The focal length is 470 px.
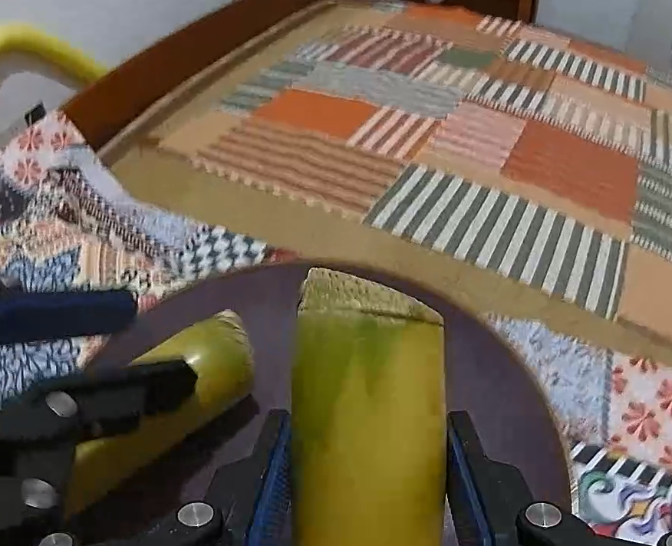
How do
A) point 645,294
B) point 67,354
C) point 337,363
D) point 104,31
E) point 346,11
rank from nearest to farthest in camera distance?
point 337,363 → point 67,354 → point 645,294 → point 346,11 → point 104,31

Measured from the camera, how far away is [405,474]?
9.2 centimetres

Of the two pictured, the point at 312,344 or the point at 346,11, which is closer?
the point at 312,344

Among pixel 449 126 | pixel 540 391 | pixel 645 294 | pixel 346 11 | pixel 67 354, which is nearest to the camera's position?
pixel 540 391

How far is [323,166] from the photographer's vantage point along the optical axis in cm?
60.3

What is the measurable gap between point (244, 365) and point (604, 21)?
1.920m

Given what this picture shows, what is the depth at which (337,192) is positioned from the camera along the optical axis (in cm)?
56.5

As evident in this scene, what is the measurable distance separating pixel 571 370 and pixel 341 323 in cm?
36.0

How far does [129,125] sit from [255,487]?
781mm

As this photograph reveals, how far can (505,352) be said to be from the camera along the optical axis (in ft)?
0.539

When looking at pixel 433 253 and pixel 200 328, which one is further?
pixel 433 253

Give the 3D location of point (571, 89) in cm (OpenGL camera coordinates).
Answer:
(41.2, 33.6, -72.6)

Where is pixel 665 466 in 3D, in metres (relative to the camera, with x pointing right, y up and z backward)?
(0.281, -0.161, -0.309)

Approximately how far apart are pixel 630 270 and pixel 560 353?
0.153 m

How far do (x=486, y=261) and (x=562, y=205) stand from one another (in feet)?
0.481

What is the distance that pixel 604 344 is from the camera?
39.6 cm

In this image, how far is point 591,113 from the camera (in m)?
0.669

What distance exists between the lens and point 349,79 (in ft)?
2.519

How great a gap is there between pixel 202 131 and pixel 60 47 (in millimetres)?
776

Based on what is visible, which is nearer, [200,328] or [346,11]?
[200,328]

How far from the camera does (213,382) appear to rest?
0.496 feet

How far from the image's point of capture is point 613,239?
0.484 meters

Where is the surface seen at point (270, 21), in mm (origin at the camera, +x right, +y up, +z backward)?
(-151, 562, -946)
